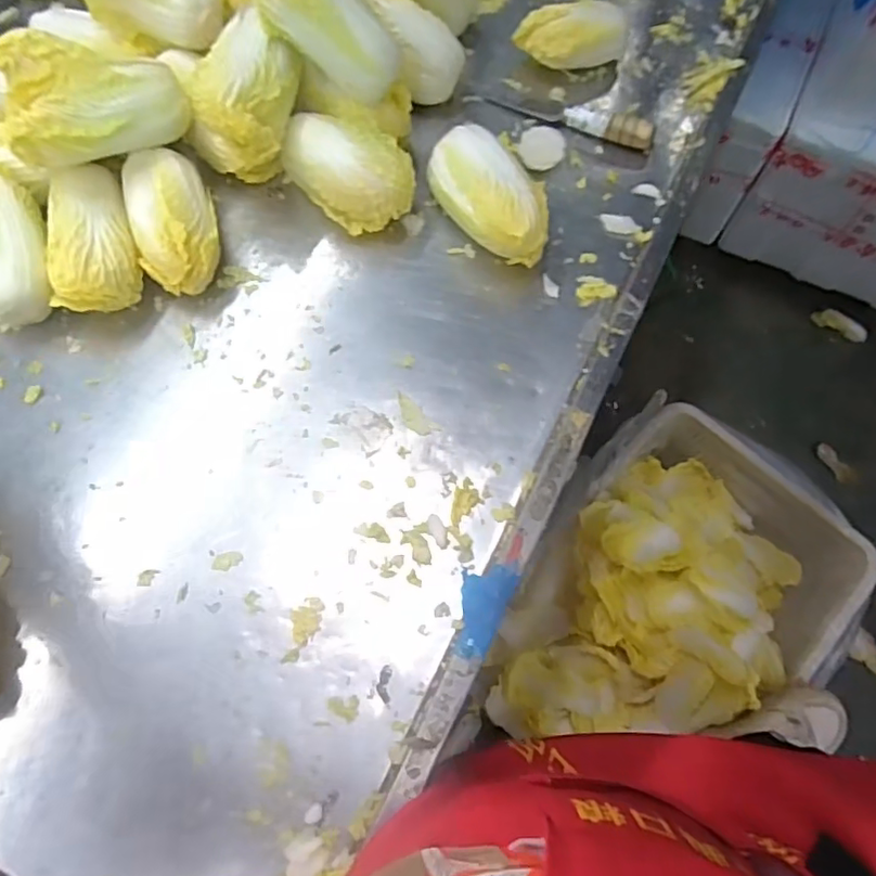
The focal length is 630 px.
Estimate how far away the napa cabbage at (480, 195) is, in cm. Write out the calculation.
Edges: (435, 144), (543, 255)
True size across the view: about 14.5 cm
Size in pixels = sqrt((543 - 435)^2 + (255 - 144)^2) = 155 px
Distance from the camera = focal length * true size / size in pixels = 630 * 14.5 / 155 = 58.9 cm
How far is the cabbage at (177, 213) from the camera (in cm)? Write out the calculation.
Edges: (155, 148), (193, 296)
True size across the view: about 14.0 cm
Size in pixels = sqrt((193 - 155)^2 + (296 - 148)^2) = 153 px
Distance from the camera = focal length * true size / size in pixels = 630 * 14.0 / 153 = 57.6 cm
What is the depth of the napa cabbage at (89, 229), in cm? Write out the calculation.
Edges: (81, 165), (100, 312)
True size across the view: about 13.4 cm
Size in pixels = sqrt((100 - 81)^2 + (312 - 165)^2) = 148 px
Distance from the camera = focal length * true size / size in pixels = 630 * 13.4 / 148 = 57.0 cm
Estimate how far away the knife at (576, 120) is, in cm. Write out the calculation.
Edges: (479, 96), (652, 145)
True size across the view: about 18.7 cm
Size in pixels = sqrt((652 - 479)^2 + (145 - 96)^2) = 180 px
Distance from the camera = focal length * true size / size in pixels = 630 * 18.7 / 180 = 65.5 cm
